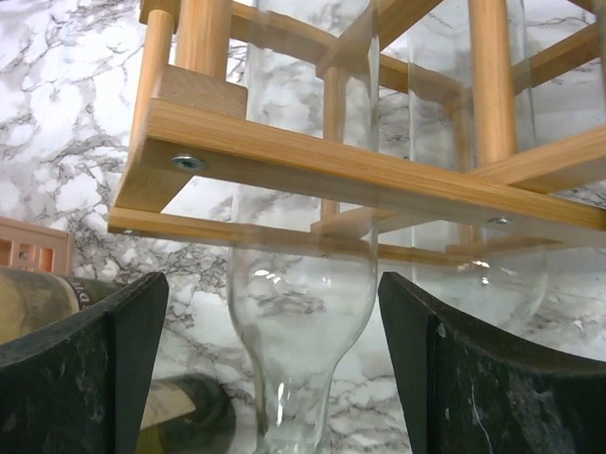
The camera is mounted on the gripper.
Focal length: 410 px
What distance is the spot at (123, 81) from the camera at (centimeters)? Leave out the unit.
42.3

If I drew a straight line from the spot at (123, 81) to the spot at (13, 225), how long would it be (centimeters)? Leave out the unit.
18.3

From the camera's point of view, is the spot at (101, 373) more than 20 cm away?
nope

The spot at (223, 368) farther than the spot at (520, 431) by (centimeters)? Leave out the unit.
25.9

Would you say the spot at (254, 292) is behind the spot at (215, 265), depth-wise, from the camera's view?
nope

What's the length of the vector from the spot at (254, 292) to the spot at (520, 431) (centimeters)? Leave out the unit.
9.4

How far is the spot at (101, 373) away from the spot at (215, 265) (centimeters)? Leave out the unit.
25.0

